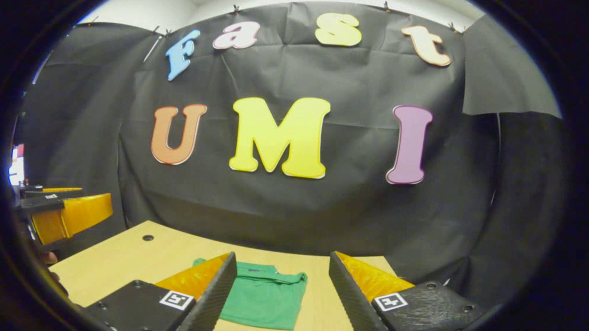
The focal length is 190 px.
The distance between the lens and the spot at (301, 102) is 64 cm.
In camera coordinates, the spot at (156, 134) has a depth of 71 cm.
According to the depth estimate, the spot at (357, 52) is 64 cm from the camera.
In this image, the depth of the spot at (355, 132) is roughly 61 cm.
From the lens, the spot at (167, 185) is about 69 cm away.
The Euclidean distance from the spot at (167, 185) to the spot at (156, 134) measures 29 cm.
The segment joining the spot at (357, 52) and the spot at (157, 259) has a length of 119 cm.
